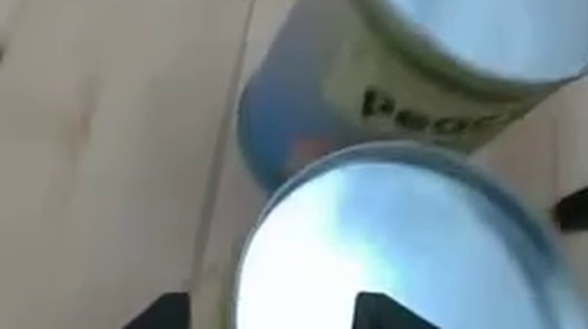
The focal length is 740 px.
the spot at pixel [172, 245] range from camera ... 0.22 meters
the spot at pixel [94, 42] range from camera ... 0.24 meters
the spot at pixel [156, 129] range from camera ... 0.23 meters
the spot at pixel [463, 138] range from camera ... 0.18 meters
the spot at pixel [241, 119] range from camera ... 0.24 meters
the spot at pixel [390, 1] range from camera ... 0.16 meters
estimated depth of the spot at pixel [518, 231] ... 0.14 meters
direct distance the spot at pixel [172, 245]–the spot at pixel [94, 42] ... 0.07 meters
